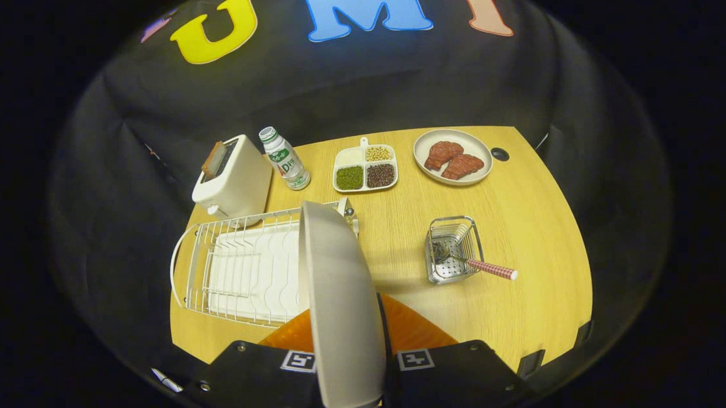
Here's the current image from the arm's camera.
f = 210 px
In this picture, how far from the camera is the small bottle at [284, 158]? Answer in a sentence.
The camera sees the small bottle at [284, 158] at a depth of 0.431 m.
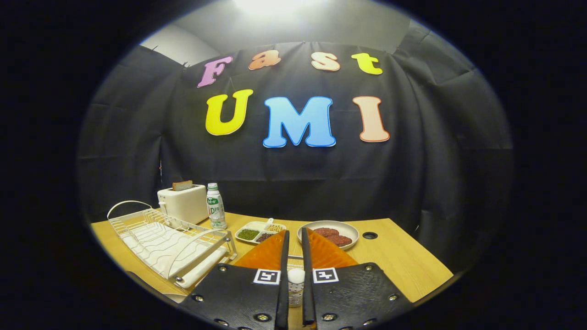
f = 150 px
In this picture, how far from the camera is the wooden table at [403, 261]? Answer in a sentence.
The camera sees the wooden table at [403, 261] at a depth of 0.231 m.
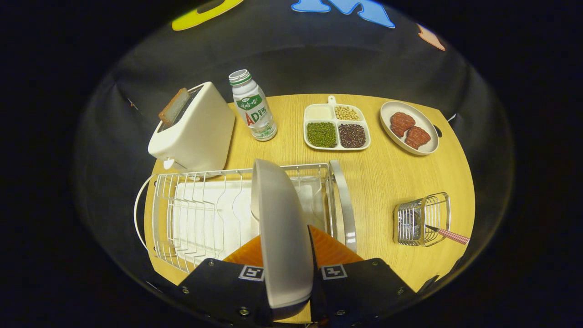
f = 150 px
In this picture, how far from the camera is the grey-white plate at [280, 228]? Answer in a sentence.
The camera sees the grey-white plate at [280, 228] at a depth of 0.078 m.
